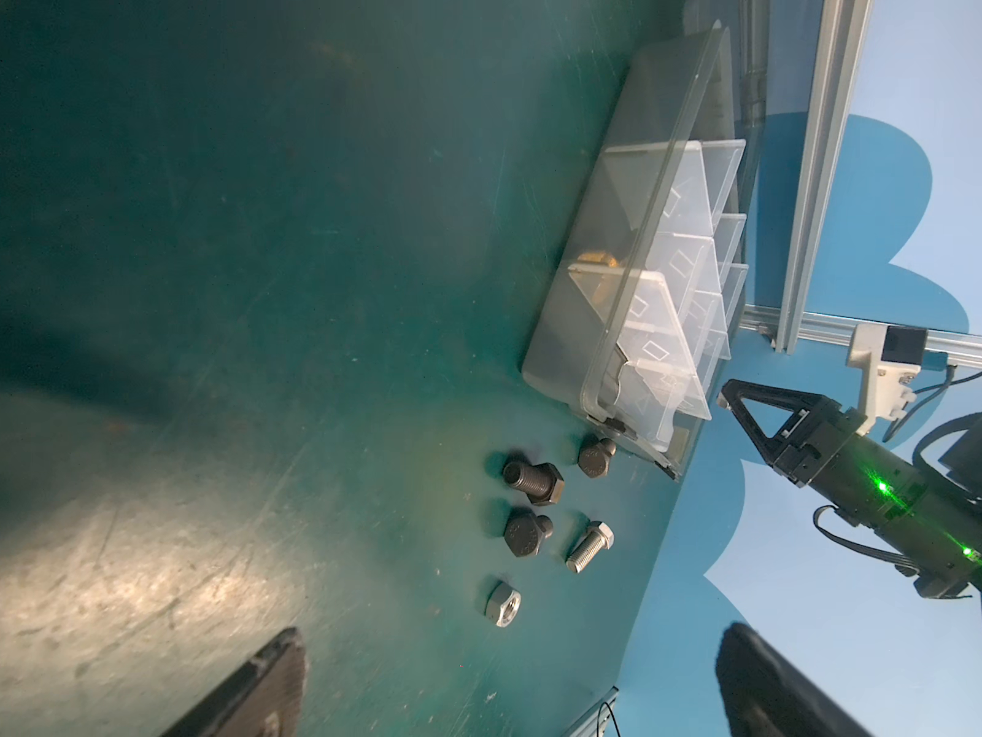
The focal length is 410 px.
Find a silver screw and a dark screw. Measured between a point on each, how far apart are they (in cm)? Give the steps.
Silver screw: at (597, 541), depth: about 36.9 cm
Dark screw: at (536, 479), depth: about 24.7 cm
Difference across the image: about 9.9 cm
Depth difference = 36.9 - 24.7 = 12.2 cm
Straight-line distance = sqrt(difference across the image^2 + depth difference^2) = sqrt(9.9^2 + 12.2^2) = 15.7 cm
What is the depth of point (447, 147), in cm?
14.8
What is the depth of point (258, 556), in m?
0.134
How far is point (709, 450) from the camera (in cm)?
73.1
